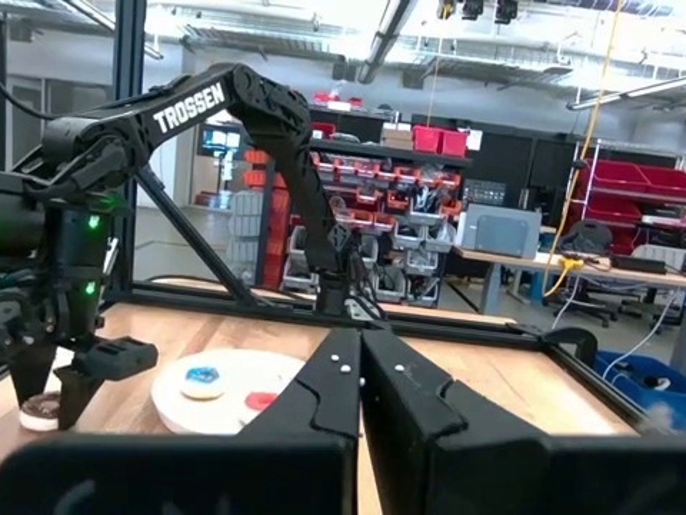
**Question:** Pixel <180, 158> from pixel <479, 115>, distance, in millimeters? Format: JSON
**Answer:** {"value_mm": 3160}

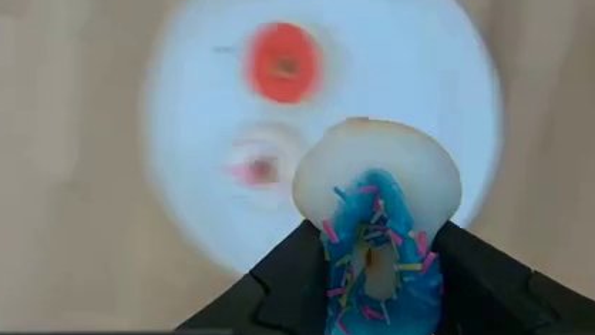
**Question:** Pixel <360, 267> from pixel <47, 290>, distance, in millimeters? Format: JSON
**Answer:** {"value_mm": 320}

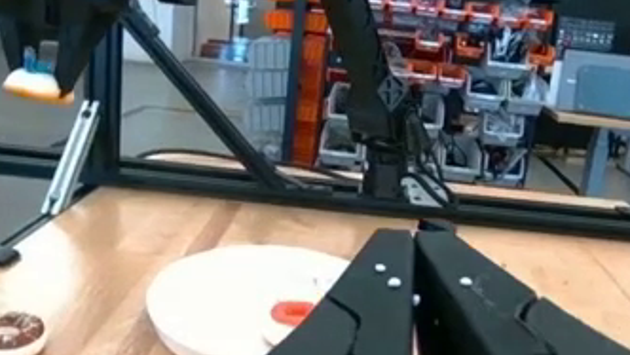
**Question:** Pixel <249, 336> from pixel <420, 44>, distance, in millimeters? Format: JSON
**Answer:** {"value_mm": 2087}

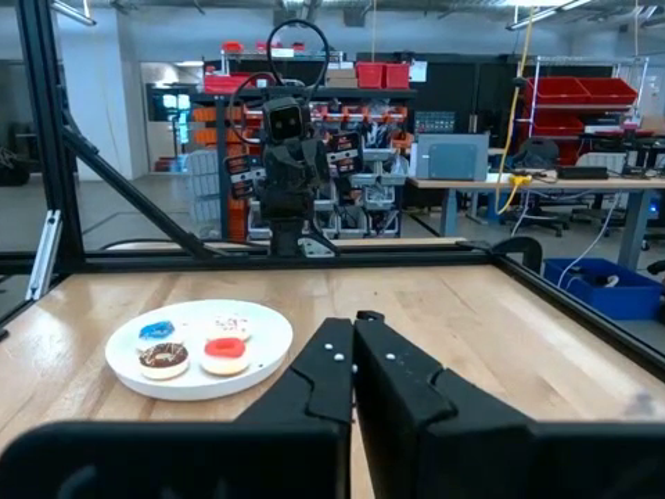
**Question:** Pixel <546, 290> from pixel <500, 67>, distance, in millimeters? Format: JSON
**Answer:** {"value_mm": 4380}

